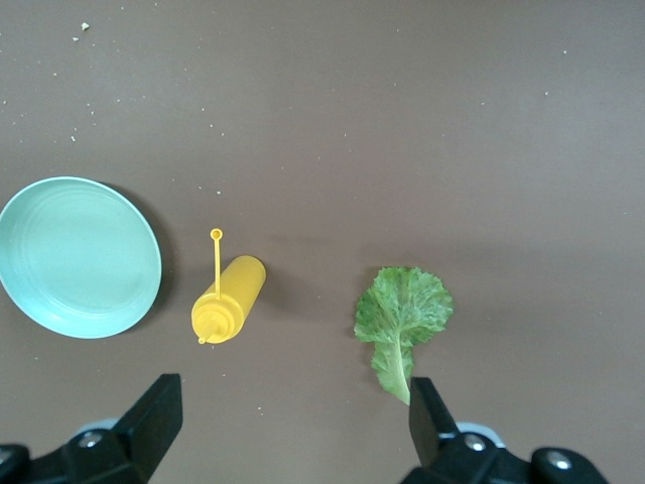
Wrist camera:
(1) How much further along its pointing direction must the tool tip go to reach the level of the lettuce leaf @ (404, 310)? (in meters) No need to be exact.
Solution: 0.31m ahead.
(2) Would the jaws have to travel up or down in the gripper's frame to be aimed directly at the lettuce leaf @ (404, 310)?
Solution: Move the gripper down.
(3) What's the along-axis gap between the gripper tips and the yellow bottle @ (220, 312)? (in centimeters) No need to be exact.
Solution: 18cm along the approach axis.
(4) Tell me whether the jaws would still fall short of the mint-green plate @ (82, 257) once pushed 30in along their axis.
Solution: Nope
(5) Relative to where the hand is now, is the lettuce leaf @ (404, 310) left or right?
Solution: The answer is right.
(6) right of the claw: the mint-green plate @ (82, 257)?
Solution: Nope
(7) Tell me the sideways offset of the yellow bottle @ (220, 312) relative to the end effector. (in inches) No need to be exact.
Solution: My estimate is 3in left.
